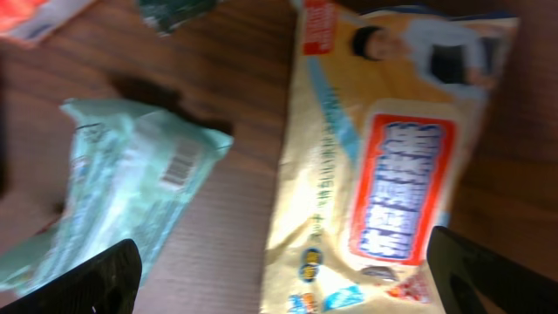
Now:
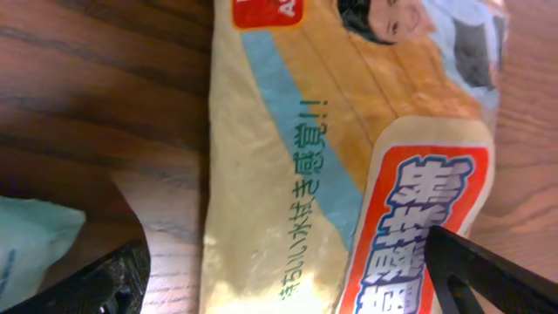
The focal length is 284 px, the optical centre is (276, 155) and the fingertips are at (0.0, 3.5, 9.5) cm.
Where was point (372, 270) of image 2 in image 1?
[377, 193]
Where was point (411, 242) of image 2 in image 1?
[408, 183]
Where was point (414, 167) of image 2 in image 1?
[398, 129]
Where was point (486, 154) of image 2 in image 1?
[454, 125]
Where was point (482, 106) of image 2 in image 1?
[455, 96]
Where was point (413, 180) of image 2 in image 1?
[399, 137]
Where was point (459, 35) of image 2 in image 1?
[435, 53]
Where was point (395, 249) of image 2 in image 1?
[394, 183]
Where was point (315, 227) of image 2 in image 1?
[339, 154]
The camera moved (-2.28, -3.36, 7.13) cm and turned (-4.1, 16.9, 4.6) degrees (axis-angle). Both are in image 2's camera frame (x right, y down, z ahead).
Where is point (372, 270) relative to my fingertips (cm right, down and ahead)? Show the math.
In image 1: (377, 193)
Lens distortion: small
Corrected for the turn = (377, 193) rotated by (4.1, -16.9, -4.6) degrees = (291, 166)
Parallax in y = 166 - 270 = -104 px
Pixels from centre = 166 - 155 = 11 px
Depth = (focal length * move down - pixels from centre * move ahead) / parallax = (284 * (-3.36) - 11 * 7.13) / (-104) = (-954.24 - 78.43) / (-104) = -1032.67 / (-104) = 9.9 cm
Right of the camera = (x - centre x) * depth / focal length = (372 - 276) * 9.9 / 284 = 3.3 cm
Down from the camera = (y - centre y) * depth / focal length = (270 - 155) * 9.9 / 284 = 4.0 cm
Offset = (right, down, depth) - fingertips = (3.3, 4.0, 9.9) - (0.0, 3.5, 9.5) = (3.3, 0.5, 0.4) cm
If I closed now, would that point be between the fingertips? maybe
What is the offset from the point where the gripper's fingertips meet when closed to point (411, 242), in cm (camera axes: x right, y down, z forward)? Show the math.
In image 1: (408, 183)
Lens distortion: small
Corrected for the turn = (408, 183) rotated by (4.1, -16.9, -4.6) degrees = (317, 154)
Parallax in x = 317 - 411 = -94 px
Pixels from centre = 317 - 276 = 41 px
Depth = (focal length * move right - pixels from centre * move ahead) / parallax = (284 * (-2.28) - 41 * 7.13) / (-94) = (-647.52 - 292.33) / (-94) = -939.85 / (-94) = 10.0 cm
Right of the camera = (x - centre x) * depth / focal length = (411 - 276) * 10.0 / 284 = 4.8 cm
Down from the camera = (y - centre y) * depth / focal length = (242 - 155) * 10.0 / 284 = 3.1 cm
Offset = (right, down, depth) - fingertips = (4.8, 3.1, 10.0) - (0.0, 3.5, 9.5) = (4.8, -0.4, 0.5) cm
If I closed now, would that point be between the fingertips? maybe
